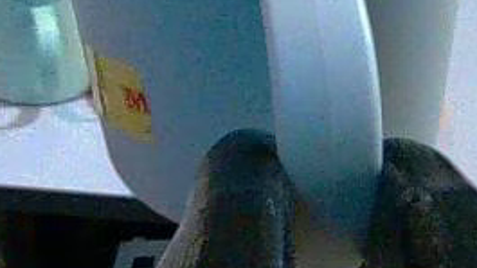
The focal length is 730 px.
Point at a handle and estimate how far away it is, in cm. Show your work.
Location: (317, 87)
Opposite edges: (272, 98), (379, 84)
Span in the image = √((379 − 272)² + (98 − 84)²) = 108 px
Physical span ≈ 1.3 cm
Depth = focal length × physical span / span in the image = 730 × 1.3 / 108 = 8.8 cm
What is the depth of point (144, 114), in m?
0.13
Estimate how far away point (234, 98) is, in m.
0.11
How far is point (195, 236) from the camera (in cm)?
7.3
